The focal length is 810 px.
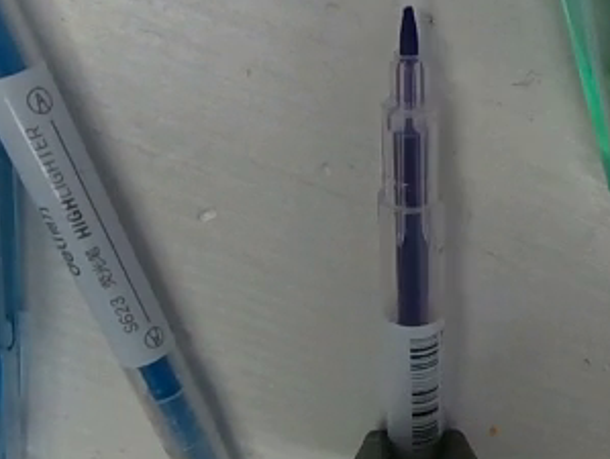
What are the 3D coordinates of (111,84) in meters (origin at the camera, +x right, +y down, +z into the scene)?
(-0.027, -0.020, 0.121)

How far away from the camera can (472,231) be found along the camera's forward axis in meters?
0.121

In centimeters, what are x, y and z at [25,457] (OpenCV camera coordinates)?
(-5.5, 4.5, 16.3)

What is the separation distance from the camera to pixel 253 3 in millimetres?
112

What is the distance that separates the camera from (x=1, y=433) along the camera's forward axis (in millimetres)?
151

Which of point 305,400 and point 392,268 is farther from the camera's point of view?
point 305,400

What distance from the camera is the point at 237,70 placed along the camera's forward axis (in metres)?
0.117

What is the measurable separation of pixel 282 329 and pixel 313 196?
0.085 feet

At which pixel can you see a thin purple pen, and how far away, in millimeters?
(413, 221), 117 millimeters

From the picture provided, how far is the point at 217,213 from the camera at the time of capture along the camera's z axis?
0.128 meters

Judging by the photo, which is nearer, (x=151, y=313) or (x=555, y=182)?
(x=555, y=182)

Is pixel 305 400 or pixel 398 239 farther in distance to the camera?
pixel 305 400

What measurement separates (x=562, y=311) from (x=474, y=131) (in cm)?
3.4

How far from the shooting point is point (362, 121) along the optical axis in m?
0.117

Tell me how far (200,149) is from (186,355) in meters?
0.040

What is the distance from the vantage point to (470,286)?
126 millimetres

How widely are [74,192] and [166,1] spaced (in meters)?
0.032

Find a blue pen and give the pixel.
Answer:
(66,221)

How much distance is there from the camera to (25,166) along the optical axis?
123mm
